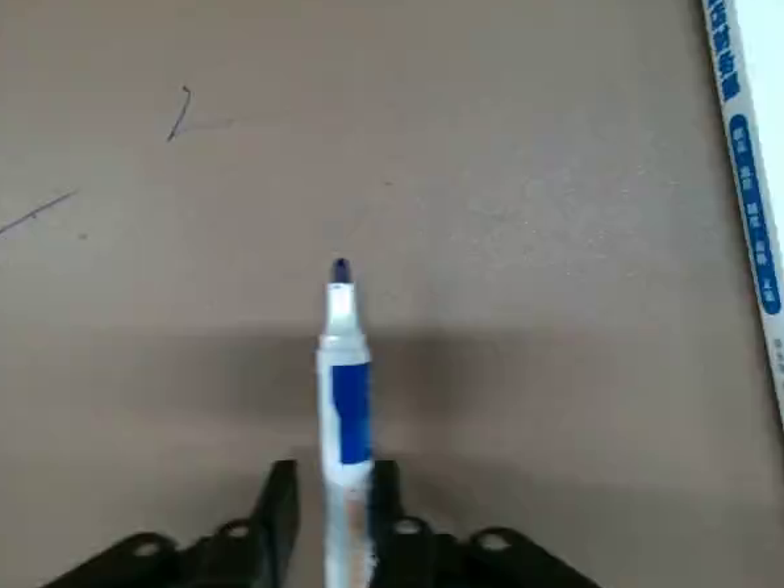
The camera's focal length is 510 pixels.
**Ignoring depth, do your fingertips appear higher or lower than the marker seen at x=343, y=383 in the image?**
Lower

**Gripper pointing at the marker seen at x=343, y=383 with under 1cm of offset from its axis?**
No

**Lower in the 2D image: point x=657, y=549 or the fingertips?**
Point x=657, y=549

